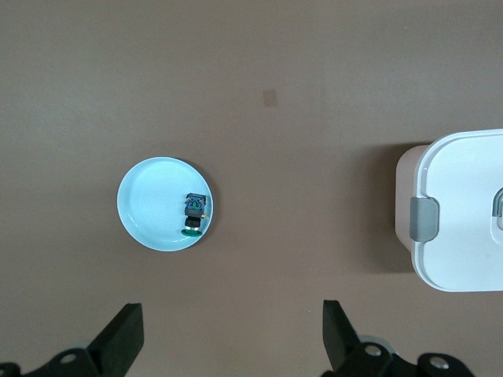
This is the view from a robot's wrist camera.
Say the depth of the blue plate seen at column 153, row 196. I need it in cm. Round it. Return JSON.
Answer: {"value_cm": 59}
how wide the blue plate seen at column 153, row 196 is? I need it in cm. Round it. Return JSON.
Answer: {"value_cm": 18}
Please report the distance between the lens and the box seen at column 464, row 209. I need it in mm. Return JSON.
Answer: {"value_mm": 425}
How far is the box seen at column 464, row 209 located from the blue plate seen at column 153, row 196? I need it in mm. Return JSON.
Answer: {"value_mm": 519}
